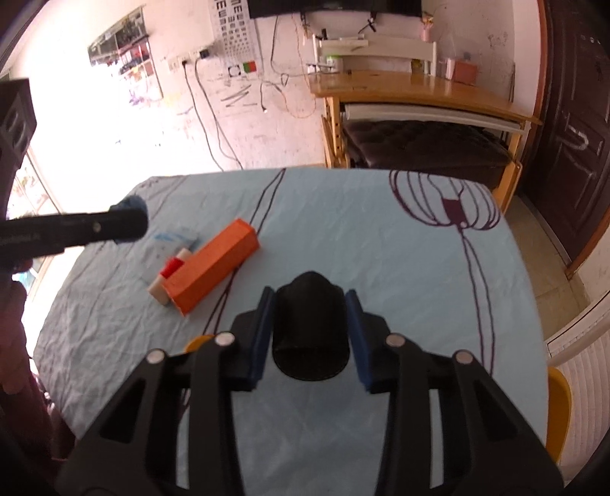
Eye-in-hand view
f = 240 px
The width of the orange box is 0.031 m.
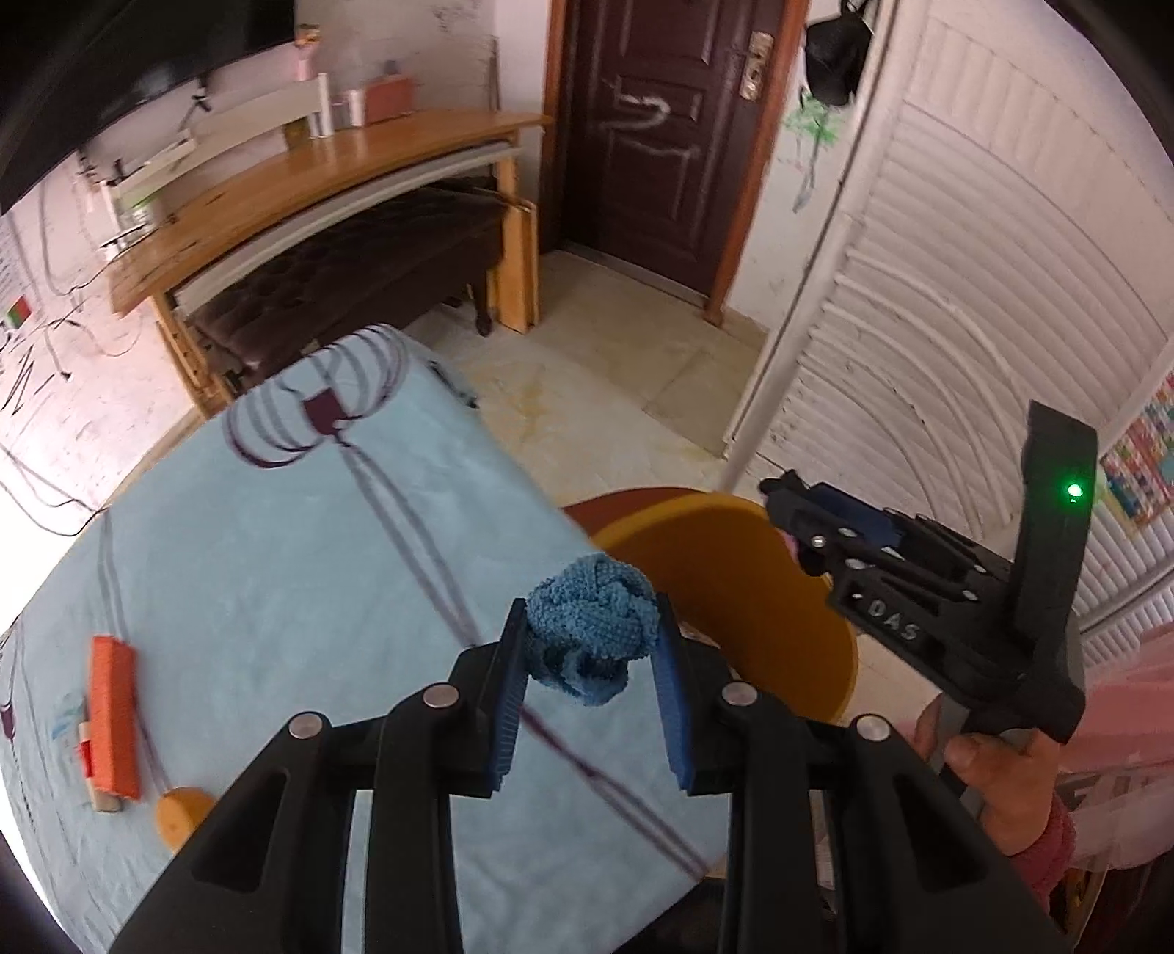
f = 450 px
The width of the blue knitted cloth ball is 0.038 m.
